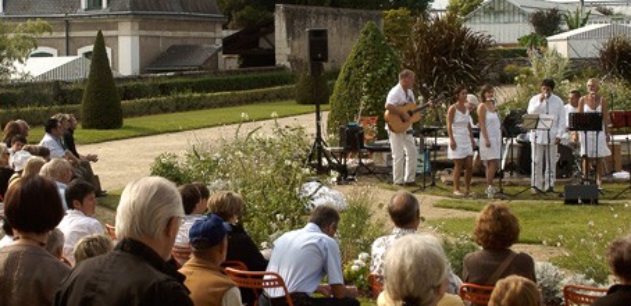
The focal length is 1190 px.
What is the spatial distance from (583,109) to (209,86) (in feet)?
70.6

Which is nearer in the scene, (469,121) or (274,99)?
(469,121)

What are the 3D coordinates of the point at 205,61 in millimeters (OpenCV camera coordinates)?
(-3962, -3266, 42628)

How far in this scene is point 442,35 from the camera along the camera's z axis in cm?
2242

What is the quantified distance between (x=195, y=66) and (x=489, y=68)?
20.6 m

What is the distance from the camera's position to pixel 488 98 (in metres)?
15.0

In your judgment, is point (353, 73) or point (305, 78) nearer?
point (353, 73)

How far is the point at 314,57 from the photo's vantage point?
17.0m

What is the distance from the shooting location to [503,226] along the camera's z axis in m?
5.86

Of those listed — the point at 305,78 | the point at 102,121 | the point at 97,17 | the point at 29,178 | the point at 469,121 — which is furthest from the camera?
the point at 97,17

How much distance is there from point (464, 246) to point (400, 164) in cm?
704

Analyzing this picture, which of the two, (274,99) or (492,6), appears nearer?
(274,99)

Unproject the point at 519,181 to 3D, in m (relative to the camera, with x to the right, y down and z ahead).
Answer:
(2.76, 0.39, 16.34)

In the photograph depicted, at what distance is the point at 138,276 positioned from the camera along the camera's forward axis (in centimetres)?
352

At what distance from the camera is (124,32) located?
41.6m

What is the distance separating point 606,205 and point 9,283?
11.1 m

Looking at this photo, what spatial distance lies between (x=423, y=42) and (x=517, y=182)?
6813mm

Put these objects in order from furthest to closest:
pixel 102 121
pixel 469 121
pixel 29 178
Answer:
1. pixel 102 121
2. pixel 469 121
3. pixel 29 178

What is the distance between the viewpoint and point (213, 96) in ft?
112

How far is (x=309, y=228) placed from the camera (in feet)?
21.8

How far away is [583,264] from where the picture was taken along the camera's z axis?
362 inches

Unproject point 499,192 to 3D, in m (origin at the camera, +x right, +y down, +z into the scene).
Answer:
(2.32, 0.50, 15.21)

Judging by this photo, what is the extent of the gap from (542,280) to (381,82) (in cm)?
1153
